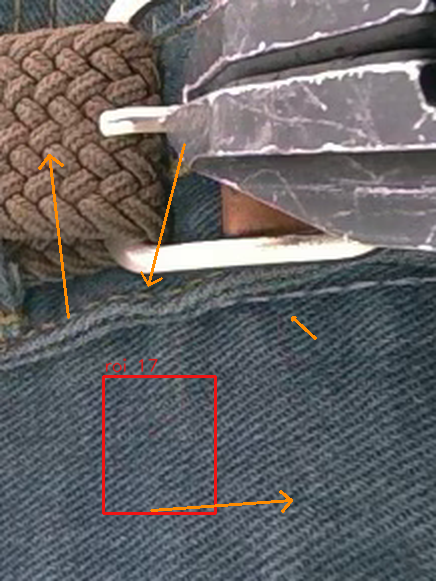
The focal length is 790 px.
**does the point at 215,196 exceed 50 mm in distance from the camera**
Yes.

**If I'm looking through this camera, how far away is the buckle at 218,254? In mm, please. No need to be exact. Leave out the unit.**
100

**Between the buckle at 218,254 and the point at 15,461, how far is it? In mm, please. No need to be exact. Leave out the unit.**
44

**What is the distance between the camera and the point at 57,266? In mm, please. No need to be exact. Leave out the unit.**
109

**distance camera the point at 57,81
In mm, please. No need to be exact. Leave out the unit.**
97

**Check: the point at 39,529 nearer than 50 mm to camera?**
No.

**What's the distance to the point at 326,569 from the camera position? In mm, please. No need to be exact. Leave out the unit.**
102

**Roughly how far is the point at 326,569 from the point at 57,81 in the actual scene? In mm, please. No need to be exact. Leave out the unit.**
68

